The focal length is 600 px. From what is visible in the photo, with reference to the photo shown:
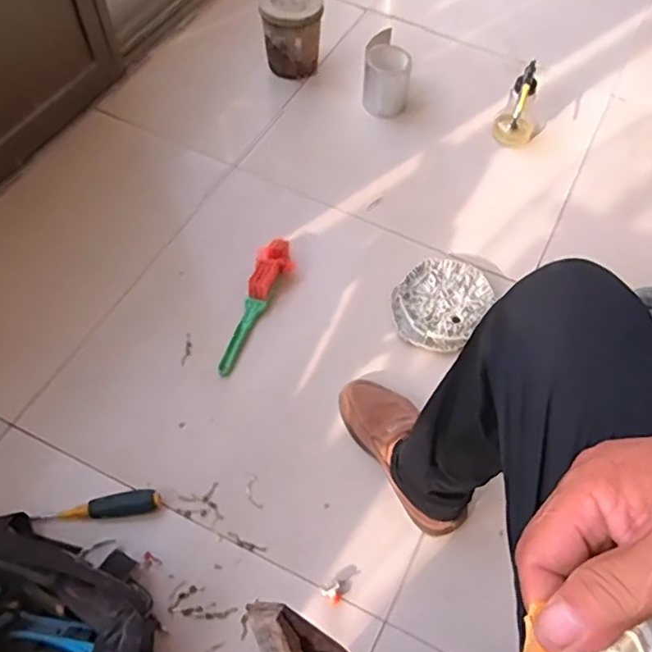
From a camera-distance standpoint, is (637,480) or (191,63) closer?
(637,480)

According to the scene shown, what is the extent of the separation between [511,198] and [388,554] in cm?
71.9

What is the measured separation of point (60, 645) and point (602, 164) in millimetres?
1249

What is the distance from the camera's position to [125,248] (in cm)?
105.6

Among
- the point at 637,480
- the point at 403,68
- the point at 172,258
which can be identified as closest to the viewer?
the point at 637,480

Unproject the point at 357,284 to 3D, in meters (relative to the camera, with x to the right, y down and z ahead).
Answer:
(0.053, -0.068, 1.004)

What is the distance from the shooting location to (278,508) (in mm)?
820

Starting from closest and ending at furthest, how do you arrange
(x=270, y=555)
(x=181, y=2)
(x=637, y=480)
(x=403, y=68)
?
(x=637, y=480)
(x=270, y=555)
(x=403, y=68)
(x=181, y=2)

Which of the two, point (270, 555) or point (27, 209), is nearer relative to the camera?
point (270, 555)

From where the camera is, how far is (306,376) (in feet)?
2.991

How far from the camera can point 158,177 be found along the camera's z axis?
113.4cm

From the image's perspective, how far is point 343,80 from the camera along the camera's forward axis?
1.251 meters

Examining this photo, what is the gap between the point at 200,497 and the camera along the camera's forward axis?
82.2cm

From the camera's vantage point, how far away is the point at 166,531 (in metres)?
0.794

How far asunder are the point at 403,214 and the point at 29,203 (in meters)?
0.658

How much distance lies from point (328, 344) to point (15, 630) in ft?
1.788

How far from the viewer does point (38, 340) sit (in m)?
0.956

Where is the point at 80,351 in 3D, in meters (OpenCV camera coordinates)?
(-0.375, 0.041, 0.943)

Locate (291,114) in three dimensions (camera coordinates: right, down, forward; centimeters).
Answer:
(-6.5, -41.0, 119.7)

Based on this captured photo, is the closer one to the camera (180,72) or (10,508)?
(10,508)

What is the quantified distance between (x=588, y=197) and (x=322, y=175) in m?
0.538

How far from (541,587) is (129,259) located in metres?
0.944

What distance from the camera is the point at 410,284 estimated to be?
3.200 ft
